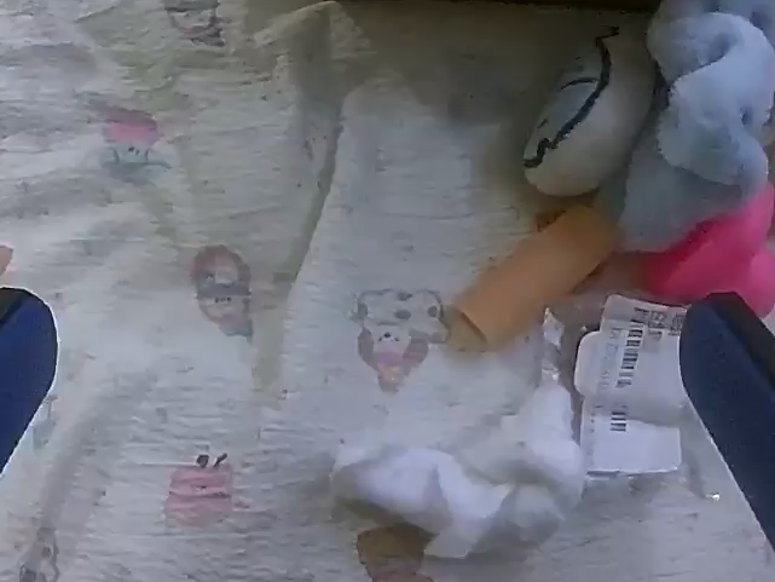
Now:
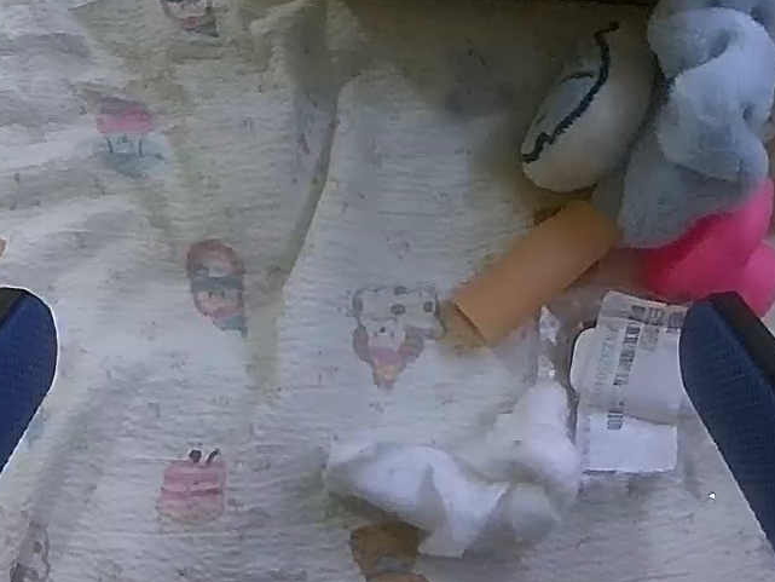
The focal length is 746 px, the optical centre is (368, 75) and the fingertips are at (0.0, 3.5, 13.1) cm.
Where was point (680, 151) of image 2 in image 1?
[680, 155]
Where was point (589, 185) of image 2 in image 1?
[591, 190]
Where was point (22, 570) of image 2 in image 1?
[31, 575]
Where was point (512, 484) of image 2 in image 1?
[517, 485]
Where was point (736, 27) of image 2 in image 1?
[735, 31]
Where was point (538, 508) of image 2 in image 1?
[543, 509]
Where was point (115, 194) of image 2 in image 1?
[122, 202]
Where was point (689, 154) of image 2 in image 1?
[689, 157]
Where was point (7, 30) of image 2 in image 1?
[13, 41]
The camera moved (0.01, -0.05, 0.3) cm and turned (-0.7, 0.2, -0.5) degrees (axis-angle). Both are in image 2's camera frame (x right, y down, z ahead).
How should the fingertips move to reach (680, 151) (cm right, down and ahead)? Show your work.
In image 1: (680, 155)
Lens distortion: too large to triangulate
Depth by eye ≈ 18.1 cm
Right of the camera ≈ 8.1 cm
Down from the camera ≈ 2.0 cm
Offset = (right, down, depth) − fingertips = (8.1, 2.0, 18.1) − (0.0, 3.5, 13.1) = (8.1, -1.5, 5.0) cm
Between the fingers? no
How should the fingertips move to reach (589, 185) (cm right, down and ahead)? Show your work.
In image 1: (591, 190)
Lens distortion: small
With the camera's turn undone = (591, 190) rotated by (0.7, -0.2, 0.5) degrees = (587, 182)
Parallax in y = 182 − 185 = -3 px, too small to triangulate
Depth by eye ≈ 21.5 cm
Right of the camera ≈ 6.6 cm
Down from the camera ≈ 3.3 cm
Offset = (right, down, depth) − fingertips = (6.6, 3.3, 21.5) − (0.0, 3.5, 13.1) = (6.6, -0.2, 8.4) cm
Between the fingers? no
